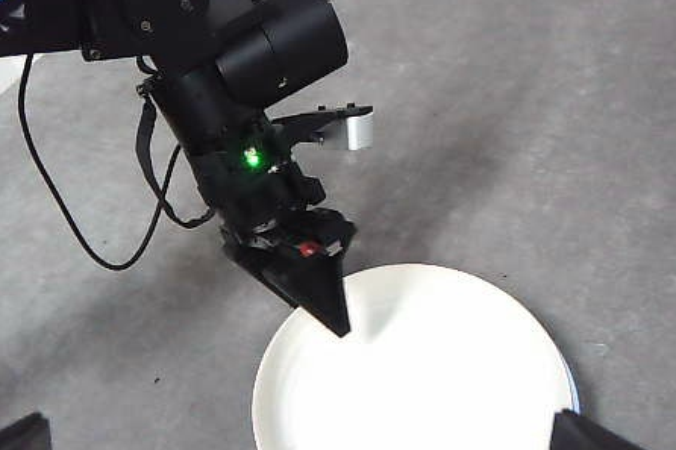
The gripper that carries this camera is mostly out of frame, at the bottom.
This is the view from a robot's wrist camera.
**Question:** Distance, please: fingertips to the white plate at pixel (403, 429). (Unit: centimeters)
**Answer:** 34.7 centimeters

